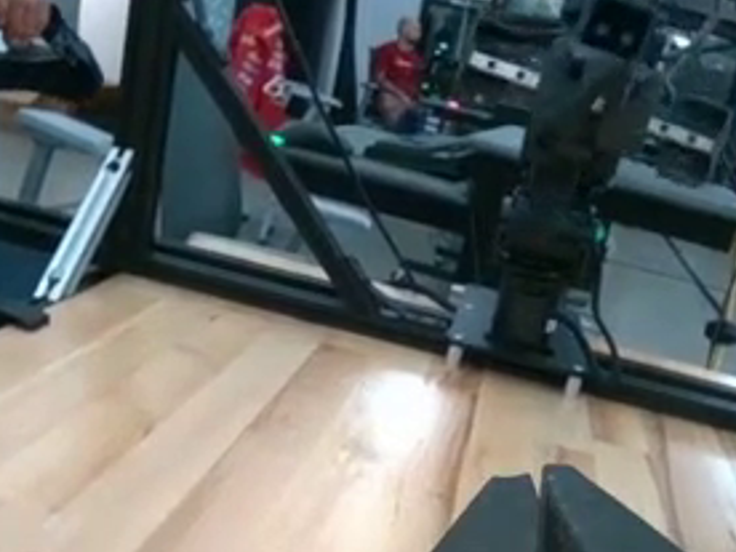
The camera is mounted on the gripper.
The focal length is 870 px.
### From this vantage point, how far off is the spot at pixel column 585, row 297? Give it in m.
0.793 meters.

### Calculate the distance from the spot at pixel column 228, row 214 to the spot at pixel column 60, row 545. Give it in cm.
55.4 centimeters.

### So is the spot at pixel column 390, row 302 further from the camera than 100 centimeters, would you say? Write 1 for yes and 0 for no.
0

